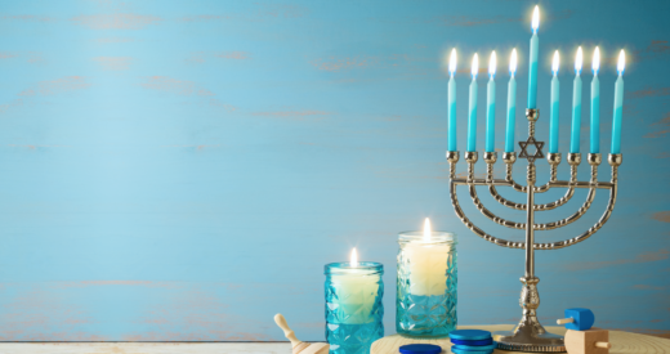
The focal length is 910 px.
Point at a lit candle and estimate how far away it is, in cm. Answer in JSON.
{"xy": [427, 283], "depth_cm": 100.8}
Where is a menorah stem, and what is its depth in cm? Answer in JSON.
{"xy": [530, 224], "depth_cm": 100.2}
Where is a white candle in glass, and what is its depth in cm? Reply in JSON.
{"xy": [428, 263], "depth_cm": 100.8}
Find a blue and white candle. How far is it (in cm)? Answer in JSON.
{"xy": [595, 104], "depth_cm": 96.6}
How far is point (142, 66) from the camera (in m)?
1.292
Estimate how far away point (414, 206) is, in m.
1.294
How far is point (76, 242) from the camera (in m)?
1.301
